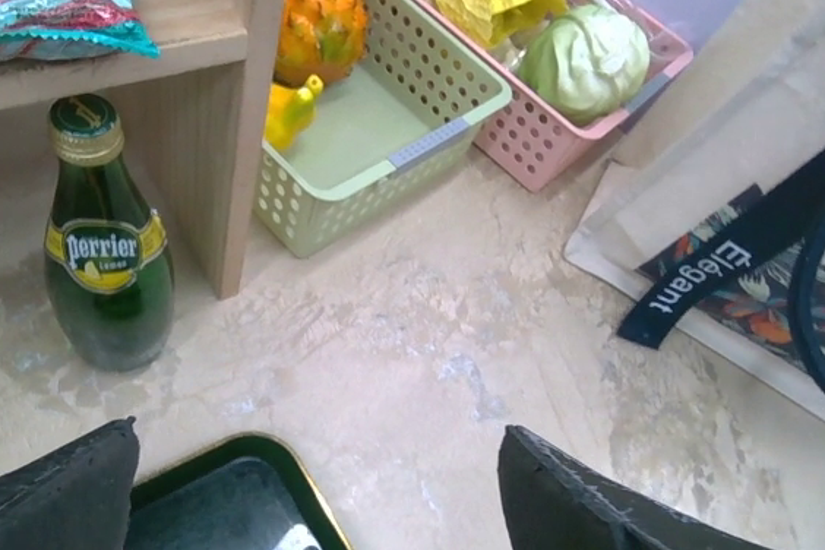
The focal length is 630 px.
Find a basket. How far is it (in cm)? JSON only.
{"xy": [391, 130], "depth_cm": 55.2}
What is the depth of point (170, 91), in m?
0.358
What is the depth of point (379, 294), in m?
0.472
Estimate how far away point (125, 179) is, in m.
0.283
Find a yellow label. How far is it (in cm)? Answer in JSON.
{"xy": [103, 250], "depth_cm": 29.7}
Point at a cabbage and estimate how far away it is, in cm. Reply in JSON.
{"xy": [585, 57], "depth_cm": 46.7}
